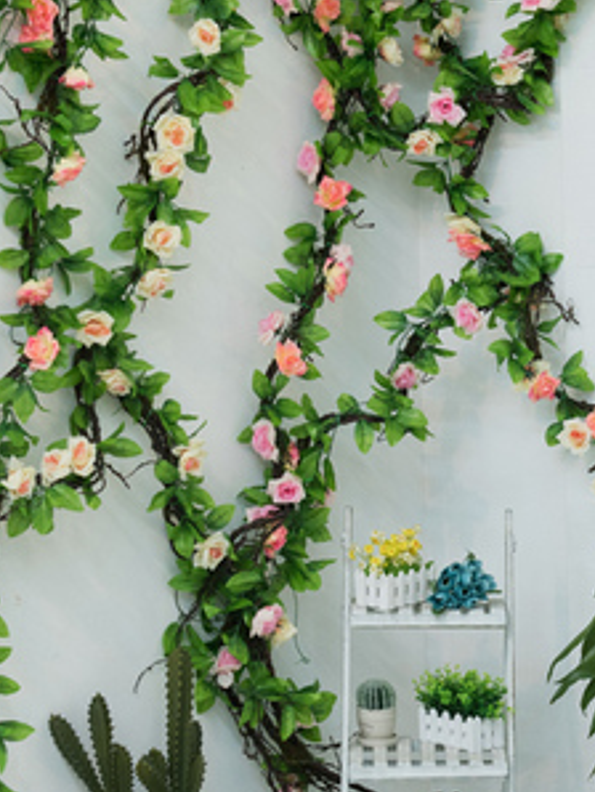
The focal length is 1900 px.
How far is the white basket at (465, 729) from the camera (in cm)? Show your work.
Endpoints: (418, 725), (503, 739)
Physical span: about 19.0 cm
Span in the image = sqrt((503 - 418)^2 + (739 - 725)^2) = 86 px
Depth = focal length * physical span / span in the image = 1900 * 19.0 / 86 = 419.8 cm
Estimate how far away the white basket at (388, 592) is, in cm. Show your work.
Endpoints: (353, 588), (430, 588)
Physical span: about 16.9 cm
Span in the image = 430 - 353 = 77 px
Depth = focal length * physical span / span in the image = 1900 * 16.9 / 77 = 417.0 cm
